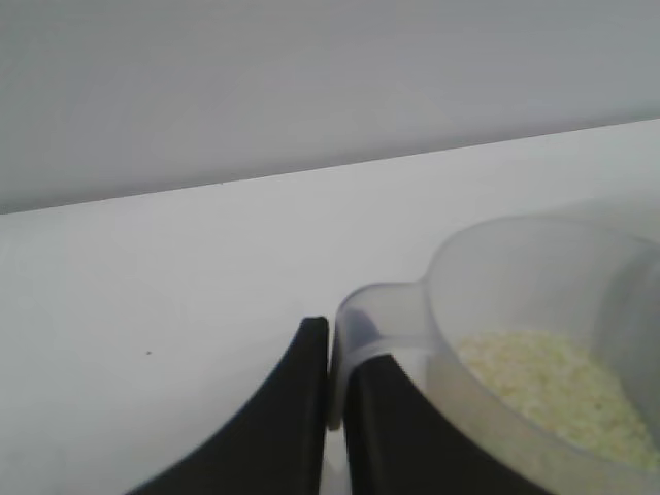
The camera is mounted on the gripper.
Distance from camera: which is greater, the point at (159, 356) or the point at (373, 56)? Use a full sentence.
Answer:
For the point at (159, 356) versus the point at (373, 56), the deeper object is the point at (373, 56).
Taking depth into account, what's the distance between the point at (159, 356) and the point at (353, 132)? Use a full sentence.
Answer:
The real-world distance between the point at (159, 356) and the point at (353, 132) is approximately 7.6 inches.
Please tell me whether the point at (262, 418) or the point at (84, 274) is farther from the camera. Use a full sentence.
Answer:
Of the point at (262, 418) and the point at (84, 274), the more remote from the camera is the point at (84, 274).
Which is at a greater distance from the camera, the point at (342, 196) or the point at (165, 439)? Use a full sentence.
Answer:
When the point at (342, 196) and the point at (165, 439) are compared by camera distance, the farther is the point at (342, 196).
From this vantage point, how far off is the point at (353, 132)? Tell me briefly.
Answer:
The point at (353, 132) is at a depth of 12.9 inches.
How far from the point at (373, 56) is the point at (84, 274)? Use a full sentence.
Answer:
The distance separating the point at (84, 274) and the point at (373, 56) is roughly 7.5 inches.
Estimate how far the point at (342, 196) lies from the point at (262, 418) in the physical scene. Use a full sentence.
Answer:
In the real scene, the point at (262, 418) and the point at (342, 196) are separated by 8.7 inches, point to point.
